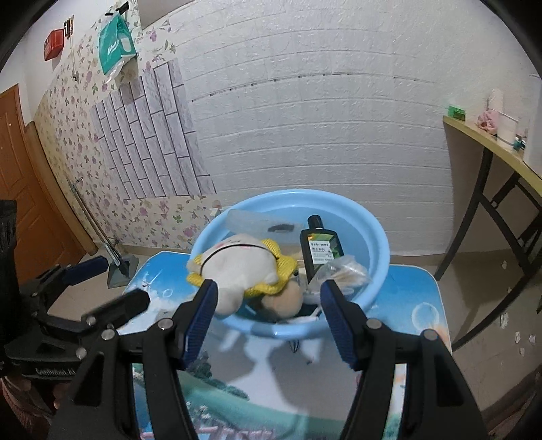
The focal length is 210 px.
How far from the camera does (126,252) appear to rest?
4.352 ft

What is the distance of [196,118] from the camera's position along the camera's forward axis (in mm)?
635

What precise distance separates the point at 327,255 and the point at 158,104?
78.8cm

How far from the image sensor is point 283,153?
674mm

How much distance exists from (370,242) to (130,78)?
97.0cm

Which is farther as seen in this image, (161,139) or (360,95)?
(161,139)

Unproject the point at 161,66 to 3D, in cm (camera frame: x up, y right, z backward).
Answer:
(58.3, -38.6, -50.3)

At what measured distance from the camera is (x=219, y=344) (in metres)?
0.25

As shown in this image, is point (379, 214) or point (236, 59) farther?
point (379, 214)

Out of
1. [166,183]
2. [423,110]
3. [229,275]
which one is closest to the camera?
[229,275]

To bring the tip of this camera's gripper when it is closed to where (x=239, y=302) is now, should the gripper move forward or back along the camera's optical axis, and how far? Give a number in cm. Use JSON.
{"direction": "forward", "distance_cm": 2.8}

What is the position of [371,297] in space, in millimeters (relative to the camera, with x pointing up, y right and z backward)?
(-64, 95, -169)

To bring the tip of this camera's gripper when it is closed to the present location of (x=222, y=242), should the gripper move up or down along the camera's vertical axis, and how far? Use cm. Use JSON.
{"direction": "up", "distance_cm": 2.2}

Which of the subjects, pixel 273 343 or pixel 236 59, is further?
pixel 236 59

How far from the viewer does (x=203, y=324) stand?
8.5cm

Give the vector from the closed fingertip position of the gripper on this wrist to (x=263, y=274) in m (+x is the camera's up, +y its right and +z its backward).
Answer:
(-0.005, -0.006, -0.052)

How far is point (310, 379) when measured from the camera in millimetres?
191

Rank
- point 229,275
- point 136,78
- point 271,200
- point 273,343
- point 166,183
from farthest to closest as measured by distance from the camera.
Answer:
point 166,183
point 136,78
point 271,200
point 273,343
point 229,275

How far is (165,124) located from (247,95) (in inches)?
13.77

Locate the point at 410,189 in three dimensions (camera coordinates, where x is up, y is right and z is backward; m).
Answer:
(0.143, 0.526, -0.631)

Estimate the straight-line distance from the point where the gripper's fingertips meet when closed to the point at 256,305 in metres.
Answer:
0.08

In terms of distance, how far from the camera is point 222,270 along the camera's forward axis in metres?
0.18

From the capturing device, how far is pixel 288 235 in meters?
0.29

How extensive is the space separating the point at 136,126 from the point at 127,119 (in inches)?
2.62

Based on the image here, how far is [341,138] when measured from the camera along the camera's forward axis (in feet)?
1.94

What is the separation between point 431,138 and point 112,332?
821mm

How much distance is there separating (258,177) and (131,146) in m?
0.62
